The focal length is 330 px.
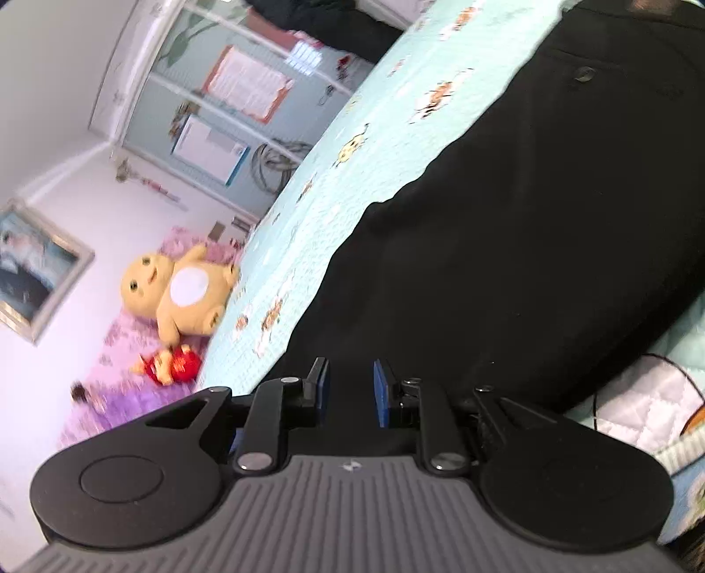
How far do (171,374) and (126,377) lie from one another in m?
0.28

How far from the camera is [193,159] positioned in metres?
2.33

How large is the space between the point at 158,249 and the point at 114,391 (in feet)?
3.65

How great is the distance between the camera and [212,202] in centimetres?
252.9

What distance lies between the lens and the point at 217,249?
188.2cm

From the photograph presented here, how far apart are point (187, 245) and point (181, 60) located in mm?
1491

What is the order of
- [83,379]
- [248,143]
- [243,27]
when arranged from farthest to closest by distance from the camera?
[248,143], [243,27], [83,379]

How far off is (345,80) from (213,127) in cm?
108.0

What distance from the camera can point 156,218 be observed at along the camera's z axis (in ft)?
6.66

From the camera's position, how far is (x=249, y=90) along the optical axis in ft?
6.59

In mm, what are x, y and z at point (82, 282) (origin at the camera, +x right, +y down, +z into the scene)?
(-1568, -39, 1391)

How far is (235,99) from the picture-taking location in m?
2.04

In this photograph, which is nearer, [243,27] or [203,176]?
[243,27]

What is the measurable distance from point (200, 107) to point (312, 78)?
35.43 inches

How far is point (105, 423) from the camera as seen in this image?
96.9 cm

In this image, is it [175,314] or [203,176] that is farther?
[203,176]

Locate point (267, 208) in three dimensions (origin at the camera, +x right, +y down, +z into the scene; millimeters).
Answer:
(-760, -694, 2682)

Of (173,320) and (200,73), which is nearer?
(173,320)

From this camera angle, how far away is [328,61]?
1.90 meters

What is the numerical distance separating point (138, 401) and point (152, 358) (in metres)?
0.23

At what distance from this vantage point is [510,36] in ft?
1.21

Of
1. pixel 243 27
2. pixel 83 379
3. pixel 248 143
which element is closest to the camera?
pixel 83 379

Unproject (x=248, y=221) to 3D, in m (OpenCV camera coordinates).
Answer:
(-0.900, -0.572, 2.589)
